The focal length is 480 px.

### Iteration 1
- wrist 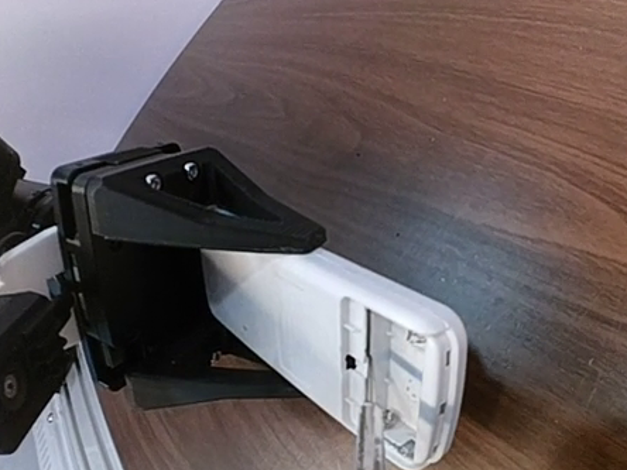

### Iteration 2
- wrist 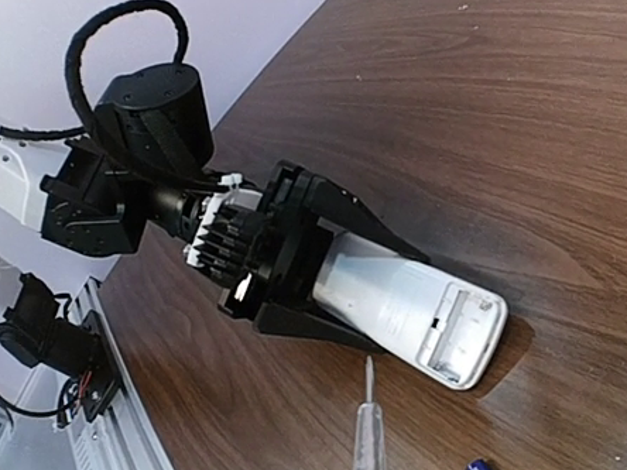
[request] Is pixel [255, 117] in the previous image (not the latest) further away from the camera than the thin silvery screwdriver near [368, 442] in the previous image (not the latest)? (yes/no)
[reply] yes
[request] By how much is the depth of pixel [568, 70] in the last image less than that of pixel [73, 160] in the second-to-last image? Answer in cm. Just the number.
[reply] 30.2
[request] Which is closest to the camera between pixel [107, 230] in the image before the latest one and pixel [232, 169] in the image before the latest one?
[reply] pixel [107, 230] in the image before the latest one
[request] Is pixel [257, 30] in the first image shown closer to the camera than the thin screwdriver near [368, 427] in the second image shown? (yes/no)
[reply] no
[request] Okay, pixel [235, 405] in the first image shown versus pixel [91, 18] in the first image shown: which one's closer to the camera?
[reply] pixel [235, 405] in the first image shown
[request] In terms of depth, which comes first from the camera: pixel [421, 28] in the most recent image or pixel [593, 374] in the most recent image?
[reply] pixel [593, 374] in the most recent image
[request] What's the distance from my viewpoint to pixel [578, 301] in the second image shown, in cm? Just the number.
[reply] 22.0
